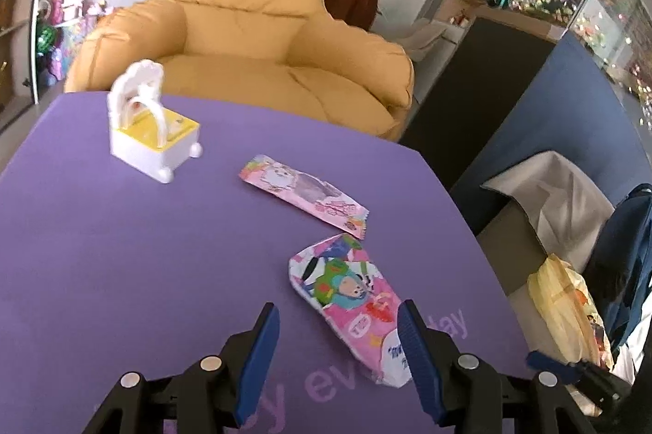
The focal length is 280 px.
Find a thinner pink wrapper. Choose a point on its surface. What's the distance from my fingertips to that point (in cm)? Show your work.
Where the fingertips would meet: at (336, 314), depth ≈ 13.1 cm
Thinner pink wrapper: at (305, 194), depth ≈ 22.8 cm
Ahead = object depth − fingertip depth = 22.8 − 13.1 = 9.7 cm
Right of the fingertips ≈ -2.5 cm
Down from the fingertips ≈ -7.3 cm
Total distance = √(ahead² + right² + down²) = √(9.7² + (-2.5)² + (-7.3)²) = 12.4 cm
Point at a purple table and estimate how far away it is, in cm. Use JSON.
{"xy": [109, 270], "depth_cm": 13.3}
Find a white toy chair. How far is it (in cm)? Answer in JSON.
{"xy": [153, 131], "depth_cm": 17.7}
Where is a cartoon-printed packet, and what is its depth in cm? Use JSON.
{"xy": [354, 311], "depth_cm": 17.3}
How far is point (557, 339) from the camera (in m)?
0.246
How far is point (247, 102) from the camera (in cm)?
41.3
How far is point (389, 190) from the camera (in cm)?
31.7
